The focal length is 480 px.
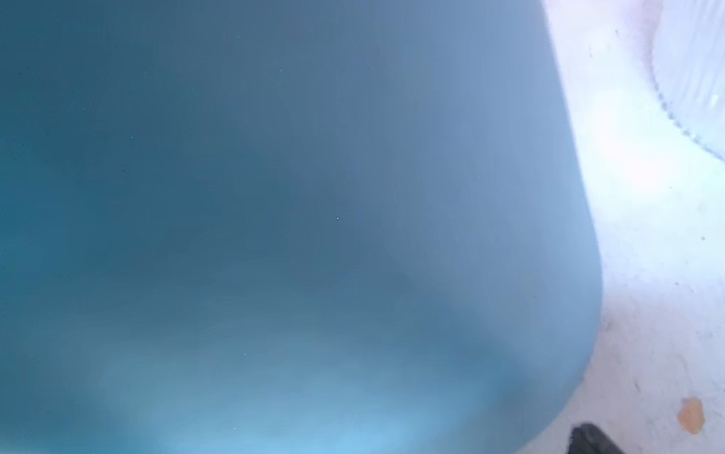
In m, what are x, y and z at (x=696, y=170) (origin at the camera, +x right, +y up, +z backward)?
(0.098, 0.016, -0.136)

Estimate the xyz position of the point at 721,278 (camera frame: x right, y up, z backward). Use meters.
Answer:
(0.096, -0.013, -0.127)

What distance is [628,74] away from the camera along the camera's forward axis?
152 millimetres

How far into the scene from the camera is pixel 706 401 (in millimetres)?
121

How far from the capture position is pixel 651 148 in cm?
14.3

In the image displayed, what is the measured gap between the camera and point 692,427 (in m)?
0.121

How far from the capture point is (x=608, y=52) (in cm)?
15.7

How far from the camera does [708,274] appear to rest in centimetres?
12.8

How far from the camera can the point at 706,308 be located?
12.6 cm

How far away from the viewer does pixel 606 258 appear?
0.458 ft

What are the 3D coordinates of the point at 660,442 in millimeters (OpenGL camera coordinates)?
(75, -50, -123)

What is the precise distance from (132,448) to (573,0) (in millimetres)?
183

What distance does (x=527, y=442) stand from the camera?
134 millimetres
